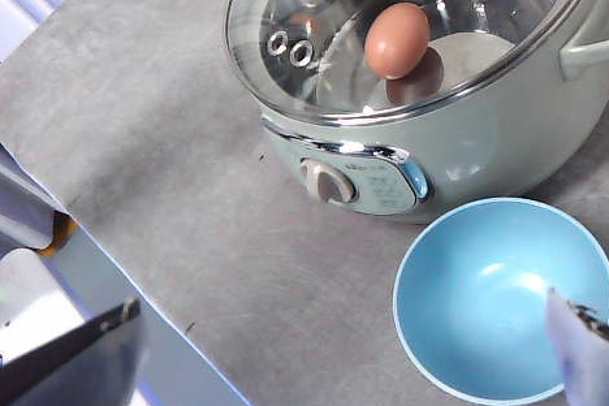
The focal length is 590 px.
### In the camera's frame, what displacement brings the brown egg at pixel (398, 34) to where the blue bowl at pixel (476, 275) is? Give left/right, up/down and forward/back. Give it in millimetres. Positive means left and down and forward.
[-47, 163, -32]

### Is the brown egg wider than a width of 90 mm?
No

